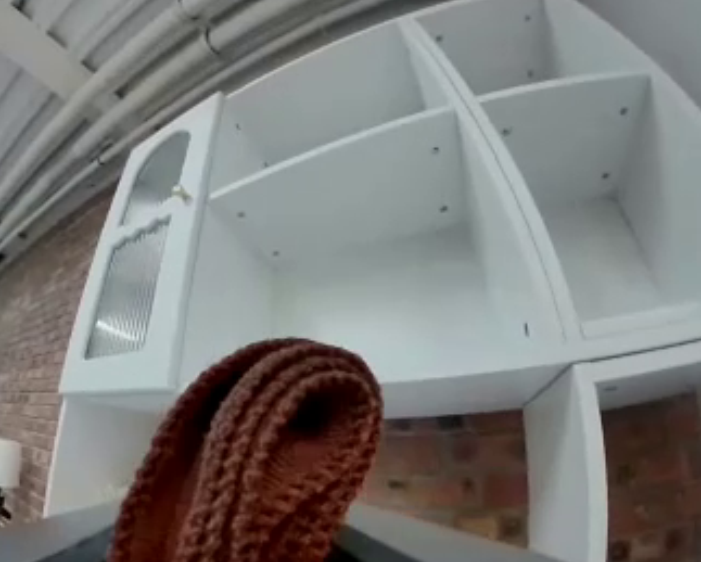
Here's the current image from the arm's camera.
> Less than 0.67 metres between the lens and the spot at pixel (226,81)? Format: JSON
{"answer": false}
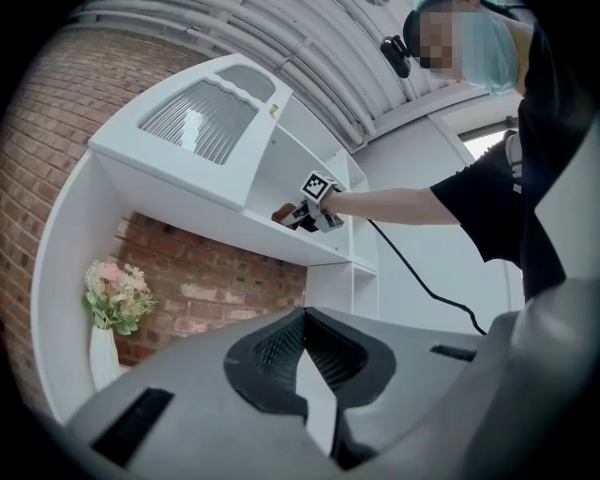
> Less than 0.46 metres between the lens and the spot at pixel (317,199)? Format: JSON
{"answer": true}
